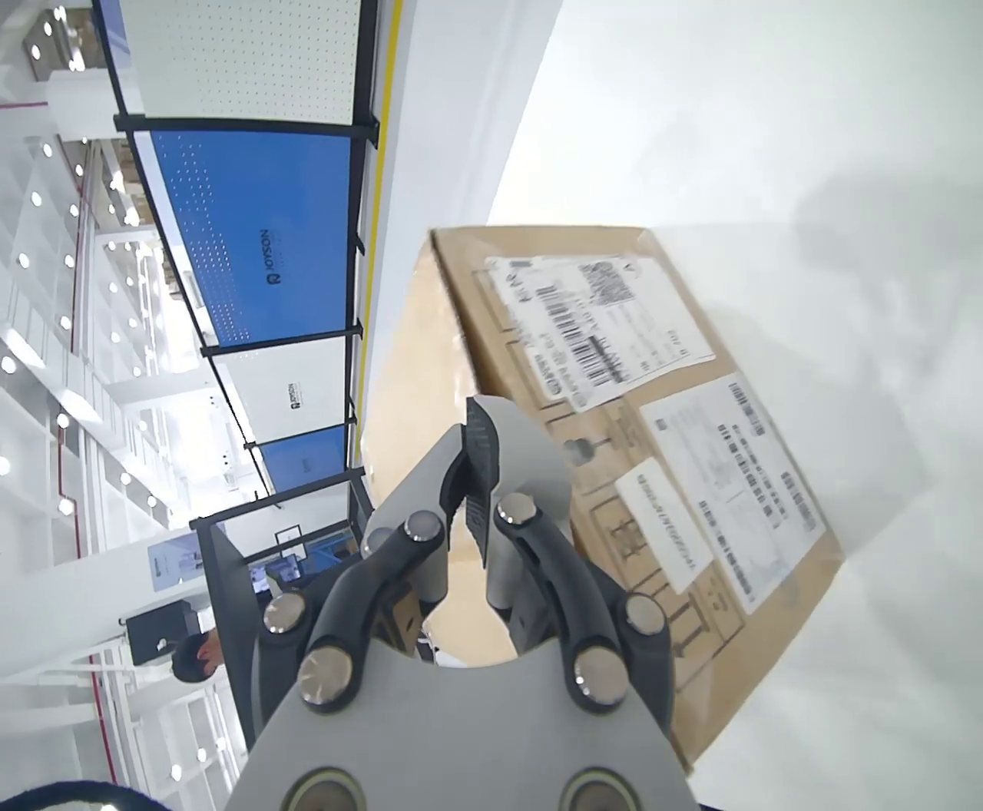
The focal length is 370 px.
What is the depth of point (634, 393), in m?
0.18
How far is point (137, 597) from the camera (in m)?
2.80
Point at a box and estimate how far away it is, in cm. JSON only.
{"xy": [694, 508], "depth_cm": 16.6}
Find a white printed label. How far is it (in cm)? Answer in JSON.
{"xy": [605, 325], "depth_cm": 19.1}
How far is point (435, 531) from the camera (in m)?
0.08
